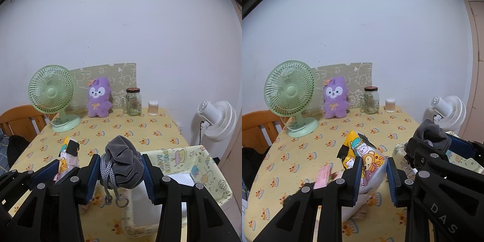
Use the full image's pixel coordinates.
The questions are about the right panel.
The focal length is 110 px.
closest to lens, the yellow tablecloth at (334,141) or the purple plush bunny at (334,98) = The yellow tablecloth
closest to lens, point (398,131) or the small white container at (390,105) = Point (398,131)
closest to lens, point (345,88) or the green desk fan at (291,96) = The green desk fan at (291,96)
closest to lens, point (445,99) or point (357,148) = Point (357,148)
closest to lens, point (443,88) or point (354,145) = Point (354,145)
